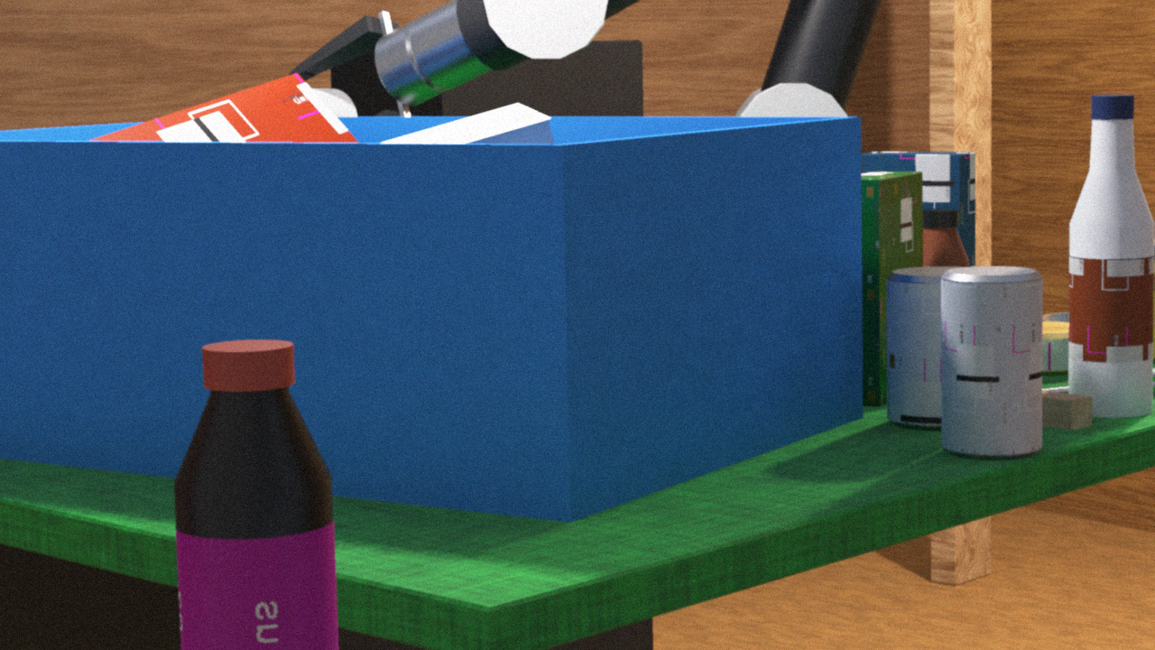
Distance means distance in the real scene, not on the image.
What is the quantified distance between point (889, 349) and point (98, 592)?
0.984 meters

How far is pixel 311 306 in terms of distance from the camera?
1408 millimetres

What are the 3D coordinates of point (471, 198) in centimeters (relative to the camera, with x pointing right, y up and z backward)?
(-6.2, 7.5, -133.4)

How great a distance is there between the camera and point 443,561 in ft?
4.034

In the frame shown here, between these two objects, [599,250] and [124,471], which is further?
[124,471]

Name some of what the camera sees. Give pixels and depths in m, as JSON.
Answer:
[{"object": "bottle", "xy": [1112, 272], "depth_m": 1.624}]

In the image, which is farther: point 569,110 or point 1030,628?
point 1030,628

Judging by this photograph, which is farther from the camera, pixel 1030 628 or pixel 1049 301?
pixel 1049 301

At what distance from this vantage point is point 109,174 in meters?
1.486

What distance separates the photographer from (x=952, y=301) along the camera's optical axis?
58.37 inches

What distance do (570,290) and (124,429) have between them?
366 mm

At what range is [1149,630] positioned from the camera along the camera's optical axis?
4587mm

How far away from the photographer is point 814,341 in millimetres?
1584

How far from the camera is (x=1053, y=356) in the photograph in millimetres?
1833

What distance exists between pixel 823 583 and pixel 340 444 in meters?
3.730

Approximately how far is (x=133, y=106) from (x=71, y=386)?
2.932m

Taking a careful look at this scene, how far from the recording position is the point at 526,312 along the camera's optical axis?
132.3cm

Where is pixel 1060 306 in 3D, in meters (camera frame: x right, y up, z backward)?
(1.204, 0.046, -5.638)
